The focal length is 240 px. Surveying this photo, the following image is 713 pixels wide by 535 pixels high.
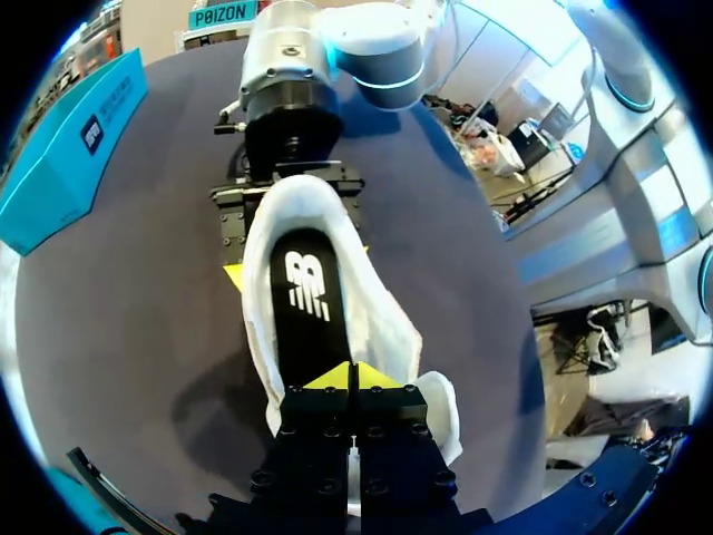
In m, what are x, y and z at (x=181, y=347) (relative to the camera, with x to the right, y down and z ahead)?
(-0.165, 0.071, 0.171)

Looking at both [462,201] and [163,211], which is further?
[462,201]

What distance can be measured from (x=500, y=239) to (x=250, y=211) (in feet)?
1.20

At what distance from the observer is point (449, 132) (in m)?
1.80

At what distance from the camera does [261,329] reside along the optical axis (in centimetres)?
13.3

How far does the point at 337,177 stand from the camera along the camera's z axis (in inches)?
7.33

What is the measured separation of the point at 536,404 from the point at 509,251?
271 millimetres

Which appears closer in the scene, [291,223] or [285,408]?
[285,408]

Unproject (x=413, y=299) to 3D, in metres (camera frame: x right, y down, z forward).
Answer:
(0.065, 0.029, 0.254)

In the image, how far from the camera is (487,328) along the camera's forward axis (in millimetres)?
272

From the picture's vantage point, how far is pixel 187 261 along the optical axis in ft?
0.65

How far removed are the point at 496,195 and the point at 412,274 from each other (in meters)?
1.93

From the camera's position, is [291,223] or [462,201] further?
[462,201]

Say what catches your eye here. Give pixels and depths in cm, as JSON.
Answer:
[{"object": "black insole", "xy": [303, 301], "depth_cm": 18.2}]

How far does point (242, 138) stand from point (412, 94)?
0.802 feet

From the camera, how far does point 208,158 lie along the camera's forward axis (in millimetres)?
239

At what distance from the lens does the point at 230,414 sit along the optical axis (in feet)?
0.54

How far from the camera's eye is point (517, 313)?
29.8 cm
